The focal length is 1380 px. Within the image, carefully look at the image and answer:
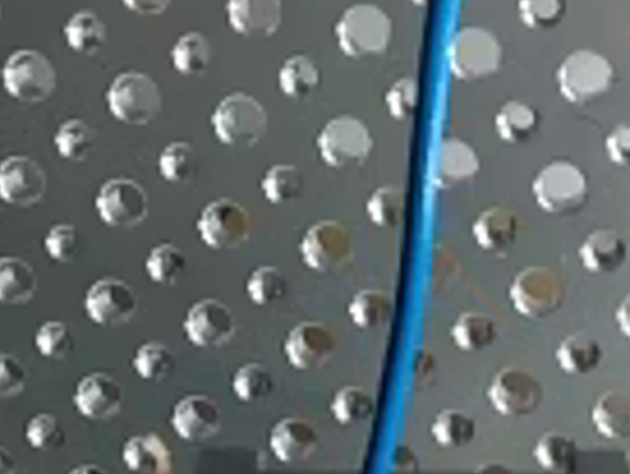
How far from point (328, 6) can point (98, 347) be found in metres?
0.080

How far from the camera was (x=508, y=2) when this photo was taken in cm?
24.3

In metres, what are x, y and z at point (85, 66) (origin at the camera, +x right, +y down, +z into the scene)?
(-0.042, -0.031, 0.260)

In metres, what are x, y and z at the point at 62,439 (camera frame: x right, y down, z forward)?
(-0.051, 0.041, 0.280)

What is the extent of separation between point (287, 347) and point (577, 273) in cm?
5.7

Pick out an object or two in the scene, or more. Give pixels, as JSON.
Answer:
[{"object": "blue cable", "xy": [425, 167]}]

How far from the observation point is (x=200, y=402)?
0.273 meters

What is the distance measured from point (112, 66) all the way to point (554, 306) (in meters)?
0.092

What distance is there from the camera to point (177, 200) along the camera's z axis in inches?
10.35

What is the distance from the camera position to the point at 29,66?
262 mm

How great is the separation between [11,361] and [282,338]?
2.20 inches

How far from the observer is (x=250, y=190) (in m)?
0.260

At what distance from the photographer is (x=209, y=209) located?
262 mm

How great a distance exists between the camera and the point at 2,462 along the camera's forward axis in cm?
28.5

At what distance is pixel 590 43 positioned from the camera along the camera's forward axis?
0.242 metres
